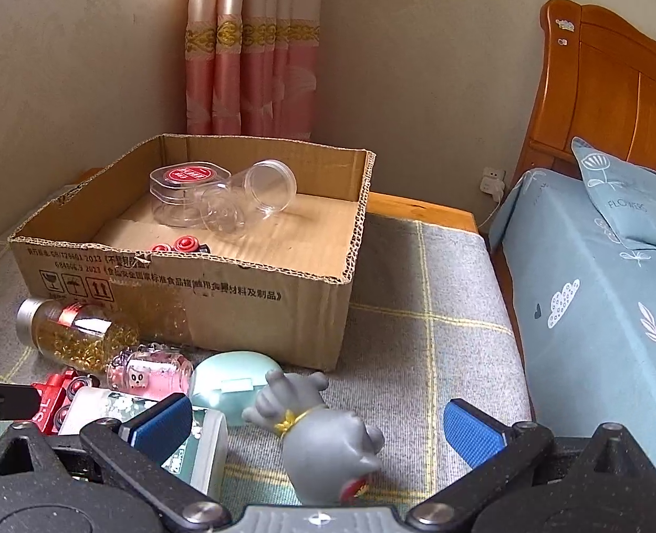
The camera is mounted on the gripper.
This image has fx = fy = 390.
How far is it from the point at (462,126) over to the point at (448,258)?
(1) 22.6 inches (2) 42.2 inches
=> 2
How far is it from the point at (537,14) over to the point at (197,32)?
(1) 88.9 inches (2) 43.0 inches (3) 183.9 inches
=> 2
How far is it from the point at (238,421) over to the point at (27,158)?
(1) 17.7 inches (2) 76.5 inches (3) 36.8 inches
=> 1
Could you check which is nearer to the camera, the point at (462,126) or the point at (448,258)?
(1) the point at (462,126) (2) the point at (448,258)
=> 2
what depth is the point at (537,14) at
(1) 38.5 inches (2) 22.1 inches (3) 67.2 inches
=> 1
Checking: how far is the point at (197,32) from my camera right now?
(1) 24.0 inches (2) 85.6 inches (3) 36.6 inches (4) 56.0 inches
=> 1
